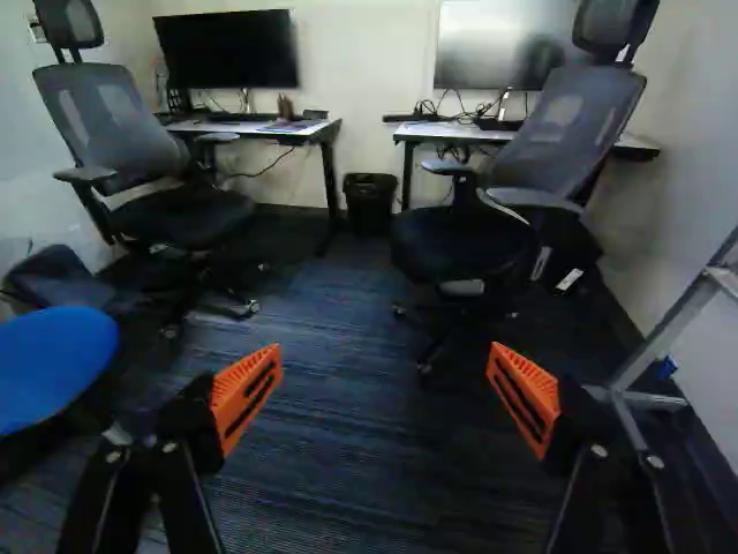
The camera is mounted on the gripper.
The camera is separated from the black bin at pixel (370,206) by 1944mm.
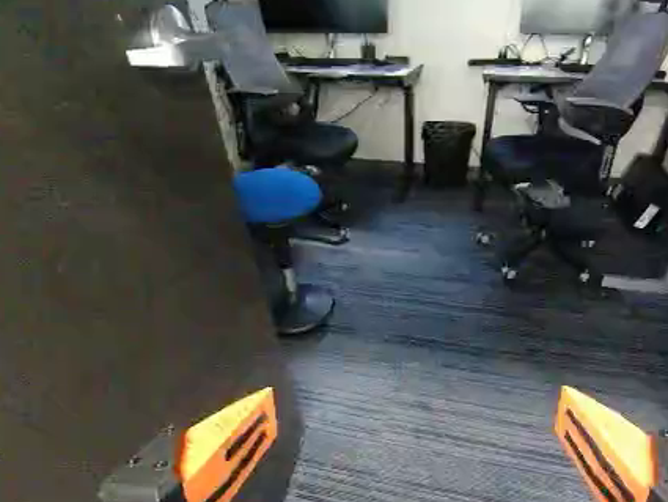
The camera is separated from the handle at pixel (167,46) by 530mm.
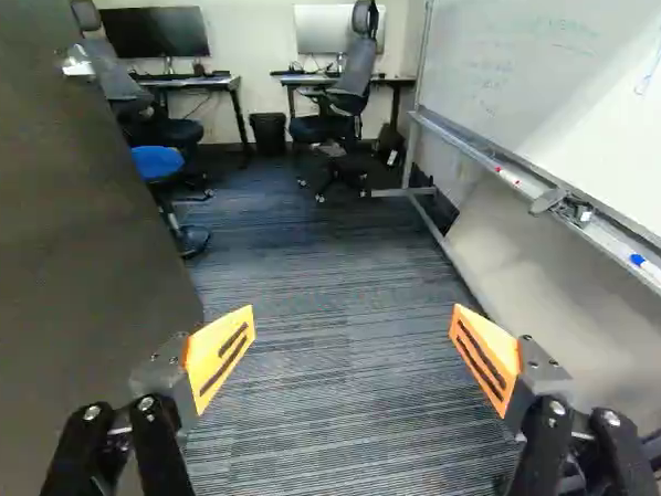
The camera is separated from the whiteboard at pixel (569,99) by 686mm.
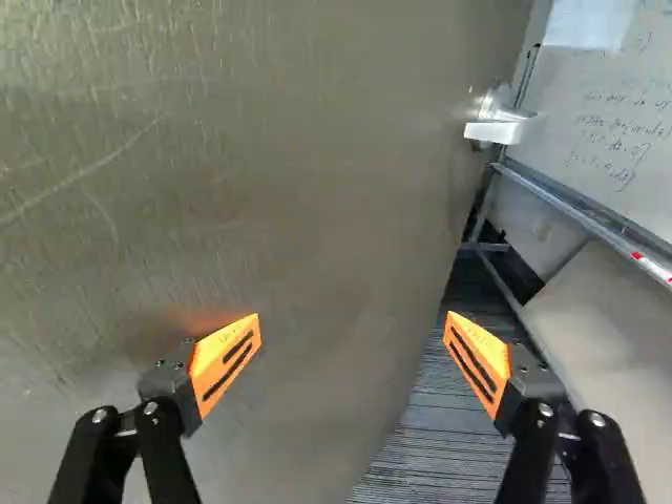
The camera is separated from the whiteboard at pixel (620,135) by 785mm.
